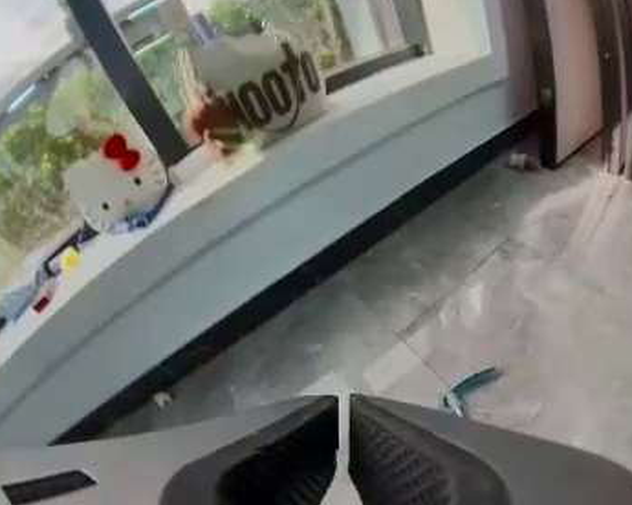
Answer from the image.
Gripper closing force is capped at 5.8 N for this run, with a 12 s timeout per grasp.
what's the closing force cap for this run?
The closing force is capped at 5.8 N.
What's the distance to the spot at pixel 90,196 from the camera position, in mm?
The spot at pixel 90,196 sits about 578 mm away.
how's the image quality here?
Daylit, but blurry and smeared in places.
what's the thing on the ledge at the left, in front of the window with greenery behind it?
It's a white Hello Kitty plush with a red bow.
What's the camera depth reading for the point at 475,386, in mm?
Depth: 433 mm.
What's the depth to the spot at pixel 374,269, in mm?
It's 737 mm away.
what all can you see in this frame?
A windowsill with a plush, a white item with dark lettering and some small things on it, a tiled floor with a teal object, and the gripper's dark fingers.
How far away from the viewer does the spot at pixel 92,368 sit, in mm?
It's 555 mm away.
